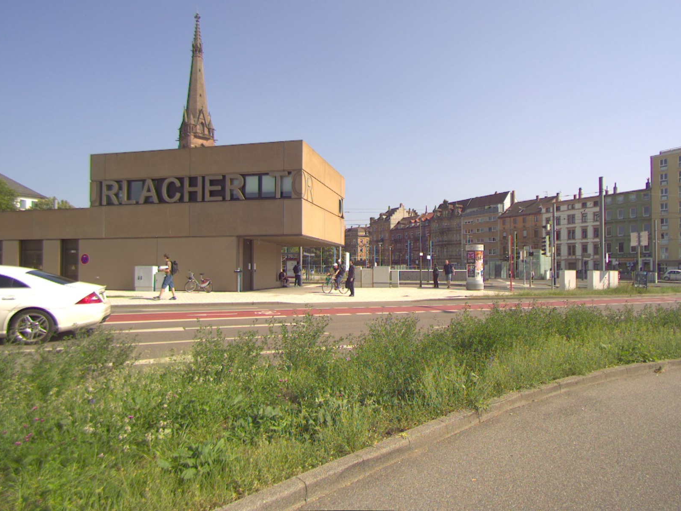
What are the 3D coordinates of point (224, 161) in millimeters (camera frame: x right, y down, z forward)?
(-6155, -4793, 22414)

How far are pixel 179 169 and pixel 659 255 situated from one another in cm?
8888

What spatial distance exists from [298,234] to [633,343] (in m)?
17.9

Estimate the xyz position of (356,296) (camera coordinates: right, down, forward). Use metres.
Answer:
(0.77, 1.84, 19.74)

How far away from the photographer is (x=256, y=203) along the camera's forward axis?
2186 centimetres

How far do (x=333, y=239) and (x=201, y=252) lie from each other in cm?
870

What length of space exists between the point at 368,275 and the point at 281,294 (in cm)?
1052

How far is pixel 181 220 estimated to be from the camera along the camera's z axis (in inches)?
905

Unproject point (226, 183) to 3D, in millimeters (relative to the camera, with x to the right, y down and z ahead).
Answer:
(-6006, -3634, 22299)

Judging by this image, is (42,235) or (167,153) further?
(42,235)

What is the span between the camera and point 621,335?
6.50m

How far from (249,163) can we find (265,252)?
574 cm

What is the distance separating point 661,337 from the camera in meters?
6.43

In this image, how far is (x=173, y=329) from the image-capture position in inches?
365

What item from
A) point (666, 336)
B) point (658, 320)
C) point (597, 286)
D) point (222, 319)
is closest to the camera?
point (666, 336)

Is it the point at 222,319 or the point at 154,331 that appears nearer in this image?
the point at 154,331

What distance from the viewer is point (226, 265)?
22.2 metres

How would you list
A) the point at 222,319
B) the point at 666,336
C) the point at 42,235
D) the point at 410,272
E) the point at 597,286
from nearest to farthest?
1. the point at 666,336
2. the point at 222,319
3. the point at 597,286
4. the point at 42,235
5. the point at 410,272

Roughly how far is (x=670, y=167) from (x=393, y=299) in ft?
281

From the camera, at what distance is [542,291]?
2129 cm

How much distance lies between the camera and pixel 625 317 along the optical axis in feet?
24.8

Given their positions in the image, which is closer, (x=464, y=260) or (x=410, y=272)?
(x=464, y=260)

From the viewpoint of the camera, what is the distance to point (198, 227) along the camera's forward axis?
22.7 metres
